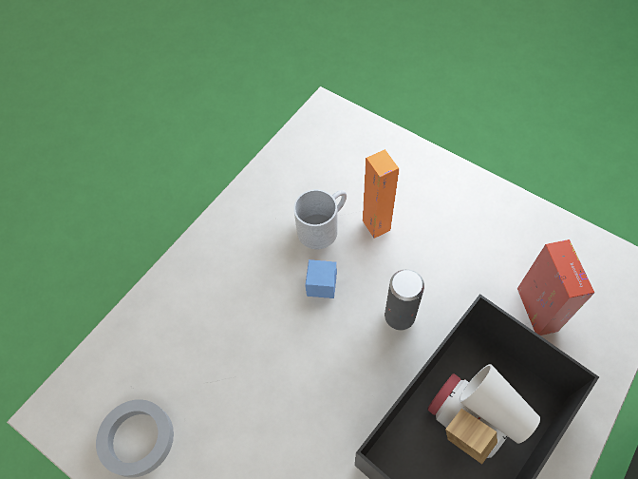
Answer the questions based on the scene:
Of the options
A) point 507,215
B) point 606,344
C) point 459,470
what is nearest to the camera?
point 459,470

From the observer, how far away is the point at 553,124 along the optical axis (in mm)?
2026

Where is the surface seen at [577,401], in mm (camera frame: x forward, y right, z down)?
(797, 367, 229)

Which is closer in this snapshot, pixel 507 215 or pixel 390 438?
pixel 390 438

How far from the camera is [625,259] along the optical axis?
101.3cm

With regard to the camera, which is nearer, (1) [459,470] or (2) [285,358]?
(1) [459,470]

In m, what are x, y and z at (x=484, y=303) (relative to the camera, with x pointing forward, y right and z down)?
(0.866, 0.254, 0.098)

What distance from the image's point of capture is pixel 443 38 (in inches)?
88.97

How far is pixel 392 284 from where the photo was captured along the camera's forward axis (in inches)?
33.92

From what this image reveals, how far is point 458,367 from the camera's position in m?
0.928

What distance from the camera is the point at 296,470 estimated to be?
34.02 inches

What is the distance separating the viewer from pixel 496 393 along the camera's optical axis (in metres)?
0.766

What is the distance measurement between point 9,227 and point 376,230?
141.5 centimetres

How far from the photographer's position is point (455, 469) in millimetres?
853

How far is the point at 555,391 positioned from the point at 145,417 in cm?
65.5

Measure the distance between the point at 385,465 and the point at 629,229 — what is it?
1.359 meters

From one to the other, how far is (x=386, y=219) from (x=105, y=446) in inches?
22.88
